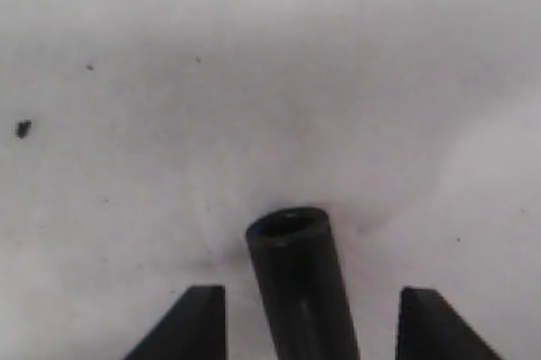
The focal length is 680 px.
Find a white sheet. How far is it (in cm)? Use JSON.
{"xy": [531, 31], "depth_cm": 15.9}
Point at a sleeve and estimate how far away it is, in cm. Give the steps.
Position in the image: (305, 296)
Opposite edges: (264, 307), (345, 286)
Span in pixels = sqrt((345 - 264)^2 + (307 - 286)^2) = 84 px
Actual span ≈ 1.9 cm
Distance = focal length * actual span / span in pixels = 680 * 1.9 / 84 = 15.4 cm
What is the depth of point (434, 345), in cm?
9.4
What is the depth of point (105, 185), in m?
0.134
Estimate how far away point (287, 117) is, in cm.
14.3
